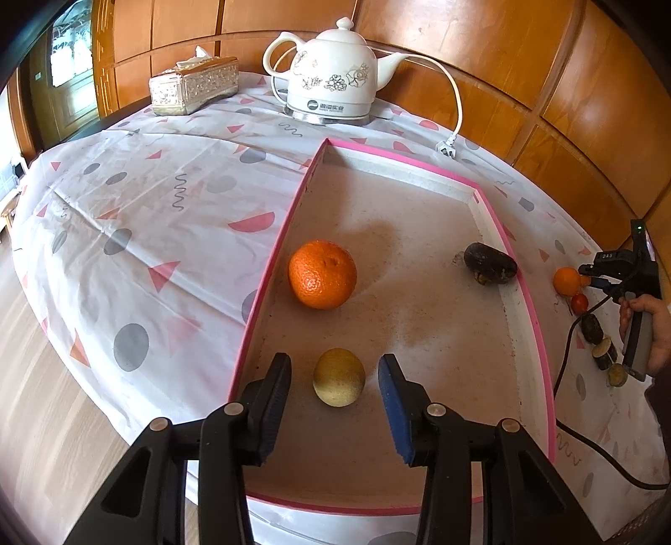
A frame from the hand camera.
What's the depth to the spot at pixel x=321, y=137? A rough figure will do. Around 30 centimeters.
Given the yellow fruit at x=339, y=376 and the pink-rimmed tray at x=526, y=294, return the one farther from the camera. The pink-rimmed tray is the farther one.
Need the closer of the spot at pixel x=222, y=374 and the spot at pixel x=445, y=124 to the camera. the spot at pixel x=222, y=374
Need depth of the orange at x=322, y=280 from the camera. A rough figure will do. It's roughly 13 centimeters from the lens.
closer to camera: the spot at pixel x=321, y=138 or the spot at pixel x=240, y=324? The spot at pixel x=240, y=324, it seems.
